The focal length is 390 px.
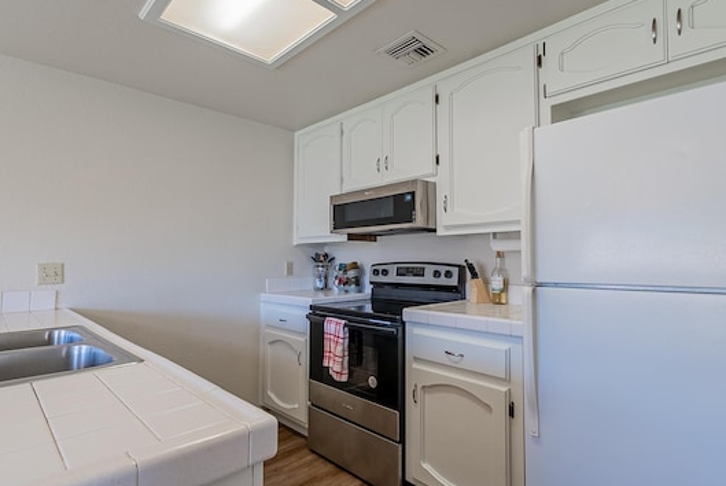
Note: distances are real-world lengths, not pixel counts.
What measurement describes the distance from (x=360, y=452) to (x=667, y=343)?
1.49m

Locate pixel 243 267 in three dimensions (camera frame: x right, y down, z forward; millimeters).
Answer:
(-828, 166, 2696)

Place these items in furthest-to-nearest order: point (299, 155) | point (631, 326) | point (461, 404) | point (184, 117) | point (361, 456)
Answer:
point (299, 155) → point (184, 117) → point (361, 456) → point (461, 404) → point (631, 326)

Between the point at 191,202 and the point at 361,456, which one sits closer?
the point at 361,456

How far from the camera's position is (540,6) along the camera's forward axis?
1530mm

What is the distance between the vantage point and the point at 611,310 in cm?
114

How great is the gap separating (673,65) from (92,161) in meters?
2.63

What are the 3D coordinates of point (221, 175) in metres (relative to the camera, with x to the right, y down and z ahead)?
(-0.95, -0.45, 2.60)

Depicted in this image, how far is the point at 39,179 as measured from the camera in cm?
193

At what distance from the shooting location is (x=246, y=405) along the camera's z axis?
0.68 meters

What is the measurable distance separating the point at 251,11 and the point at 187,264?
5.00 ft

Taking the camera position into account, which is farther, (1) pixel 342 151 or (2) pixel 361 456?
(1) pixel 342 151

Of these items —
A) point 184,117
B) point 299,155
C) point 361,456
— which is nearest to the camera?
point 361,456

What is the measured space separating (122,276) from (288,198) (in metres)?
1.24

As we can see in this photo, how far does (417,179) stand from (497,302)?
0.77 meters

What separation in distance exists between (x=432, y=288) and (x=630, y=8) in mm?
1550

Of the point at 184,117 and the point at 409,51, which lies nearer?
the point at 409,51

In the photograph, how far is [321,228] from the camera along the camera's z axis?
275 centimetres

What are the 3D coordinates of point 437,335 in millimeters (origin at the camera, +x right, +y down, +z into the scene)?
(326, 410, 1747)

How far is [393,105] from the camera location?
2288 mm

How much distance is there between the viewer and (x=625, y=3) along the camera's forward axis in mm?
1475

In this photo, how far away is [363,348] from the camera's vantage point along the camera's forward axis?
2.03m

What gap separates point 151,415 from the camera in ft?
2.10
